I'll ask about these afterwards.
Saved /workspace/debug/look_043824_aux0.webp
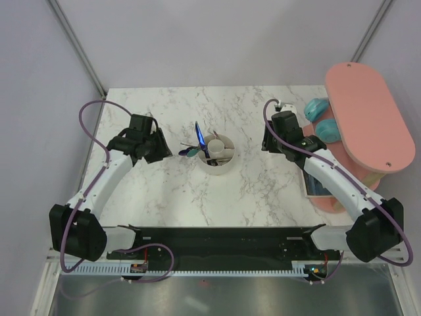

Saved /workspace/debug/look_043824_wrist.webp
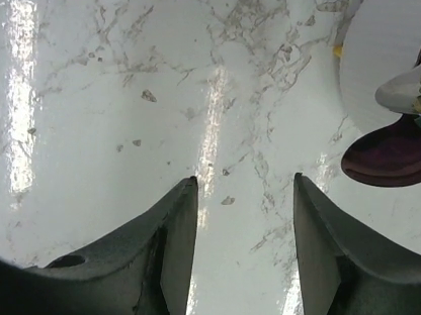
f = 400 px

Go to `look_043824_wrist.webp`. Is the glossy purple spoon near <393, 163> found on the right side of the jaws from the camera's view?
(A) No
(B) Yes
B
